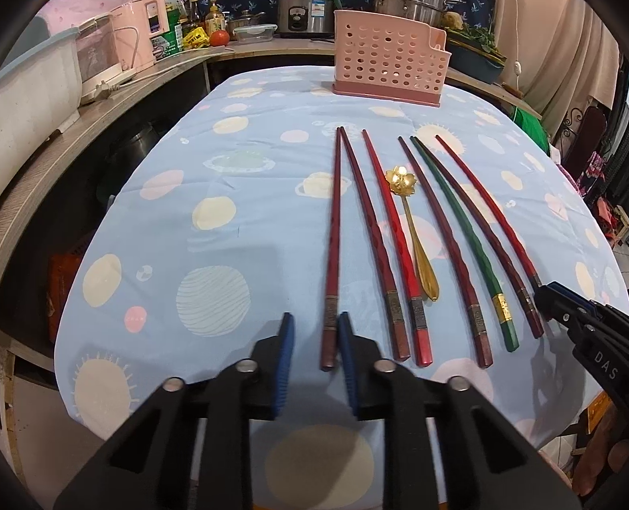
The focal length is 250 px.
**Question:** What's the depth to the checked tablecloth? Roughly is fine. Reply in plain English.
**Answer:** The camera can't see the checked tablecloth from here.

**Question:** Do you see a pink perforated holder anywhere?
**Answer:** yes

**Question:** Give me the range from the camera to the blue tablecloth at [195, 195]. Roughly is fine. Reply in plain English.
**Answer:** Roughly 19 centimetres.

**Question:** At what distance from the camera does the spot at pixel [321, 173] appear? Roughly is fine. Reply in plain English.
**Answer:** The depth is 20 centimetres.

**Question:** depth of the gold flower spoon
Roughly is fine. Reply in plain English.
**Answer:** Roughly 17 centimetres.

**Question:** Find the distance between the spot at pixel [136, 146] and the camera. Roughly is fine. Reply in plain English.
**Answer:** I'd say 40 centimetres.

